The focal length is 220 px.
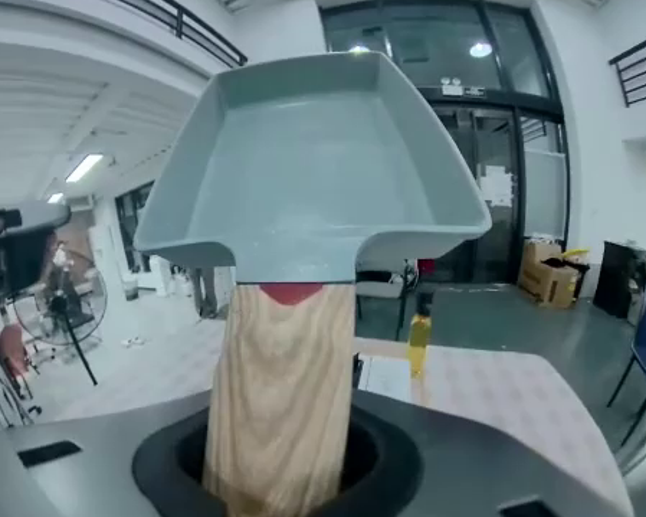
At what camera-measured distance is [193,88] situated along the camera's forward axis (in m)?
1.604

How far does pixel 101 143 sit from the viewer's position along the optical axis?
81.64 inches

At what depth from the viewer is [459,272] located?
10.924 feet

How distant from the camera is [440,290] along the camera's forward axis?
322.4 centimetres

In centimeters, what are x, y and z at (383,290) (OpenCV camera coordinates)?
(53.8, 27.4, 192.4)

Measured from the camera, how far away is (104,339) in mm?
2256

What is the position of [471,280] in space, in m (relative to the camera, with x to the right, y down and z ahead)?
(2.409, 0.310, 3.301)

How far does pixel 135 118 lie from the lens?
1.953 m

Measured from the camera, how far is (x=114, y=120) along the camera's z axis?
1748 millimetres

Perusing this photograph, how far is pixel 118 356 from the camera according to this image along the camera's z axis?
193.2cm

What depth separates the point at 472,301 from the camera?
9.237 feet

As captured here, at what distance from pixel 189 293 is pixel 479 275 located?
516.9 cm

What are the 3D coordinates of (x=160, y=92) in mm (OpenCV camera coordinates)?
(-1372, -1553, 1372)
